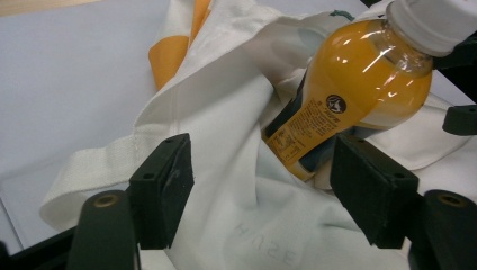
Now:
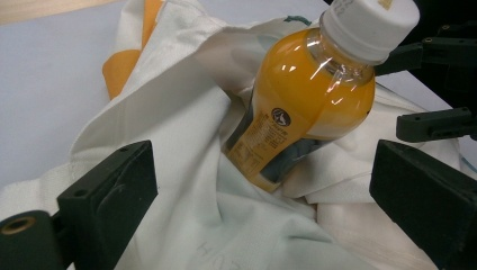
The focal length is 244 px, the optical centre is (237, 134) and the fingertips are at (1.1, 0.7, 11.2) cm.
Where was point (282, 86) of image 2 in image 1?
[341, 73]
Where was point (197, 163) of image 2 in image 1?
[239, 147]
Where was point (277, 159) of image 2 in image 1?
[320, 147]
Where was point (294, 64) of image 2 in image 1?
[355, 52]
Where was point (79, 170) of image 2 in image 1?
[141, 142]
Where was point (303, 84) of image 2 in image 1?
[363, 71]
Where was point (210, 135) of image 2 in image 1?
[254, 121]
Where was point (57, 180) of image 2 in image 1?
[123, 149]
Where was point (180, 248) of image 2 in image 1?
[219, 226]
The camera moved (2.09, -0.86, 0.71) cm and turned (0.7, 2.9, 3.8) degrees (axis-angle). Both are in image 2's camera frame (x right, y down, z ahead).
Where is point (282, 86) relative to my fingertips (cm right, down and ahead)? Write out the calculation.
Same point in image 1: (341, 73)
Lens distortion: small
Corrected for the turn = (341, 73) rotated by (-0.7, -2.9, -3.8) degrees = (322, 71)
Disparity in x = 322 - 282 = 40 px
Pixels from centre = 322 - 237 = 85 px
Depth = (focal length × move right - pixels from centre × move ahead) / disparity = (244 × 2.09 - 85 × 0.71) / 40 = (509.96 - 60.35) / 40 = 449.61 / 40 = 11.2 cm
Right of the camera = (x - centre x) × depth / focal length = (282 - 237) × 11.2 / 244 = 2.1 cm
Down from the camera = (y - centre y) × depth / focal length = (86 - 134) × 11.2 / 244 = -2.2 cm
Offset = (right, down, depth) - fingertips = (2.1, -2.2, 11.2) - (1.1, 0.7, 11.2) = (1.0, -2.9, 0.0) cm
If I closed now, would that point be between the fingertips? no
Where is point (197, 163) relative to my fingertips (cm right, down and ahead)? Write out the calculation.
Same point in image 1: (239, 147)
Lens distortion: small
Corrected for the turn = (239, 147) rotated by (-0.7, -2.9, -3.8) degrees = (228, 150)
Disparity in x = 228 - 197 = 31 px
Pixels from centre = 228 - 237 = -9 px
Depth = (focal length × move right - pixels from centre × move ahead) / disparity = (244 × 2.09 - (-9) × 0.71) / 31 = (509.96 - (-6.39)) / 31 = 516.35 / 31 = 16.7 cm
Right of the camera = (x - centre x) × depth / focal length = (197 - 237) × 16.7 / 244 = -2.7 cm
Down from the camera = (y - centre y) × depth / focal length = (163 - 134) × 16.7 / 244 = 2.0 cm
Offset = (right, down, depth) - fingertips = (-2.7, 2.0, 16.7) - (1.1, 0.7, 11.2) = (-3.8, 1.3, 5.5) cm
If I closed now, would that point be between the fingertips? no
